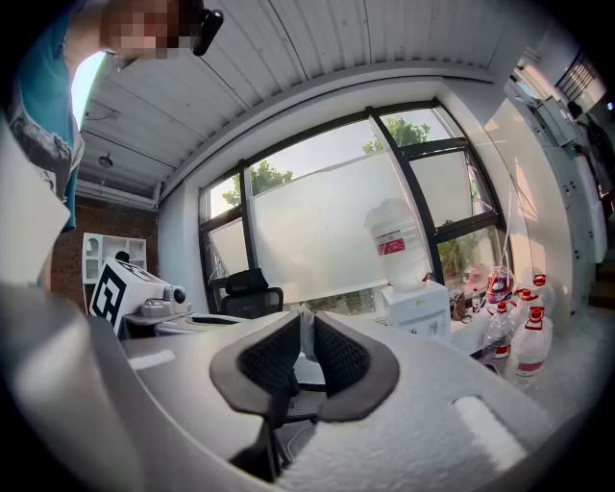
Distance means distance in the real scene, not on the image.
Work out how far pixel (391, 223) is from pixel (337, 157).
1.05 metres

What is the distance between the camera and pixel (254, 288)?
1.02 metres

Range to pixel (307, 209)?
1.40 metres

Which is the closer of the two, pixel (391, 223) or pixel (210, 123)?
Pixel (391, 223)

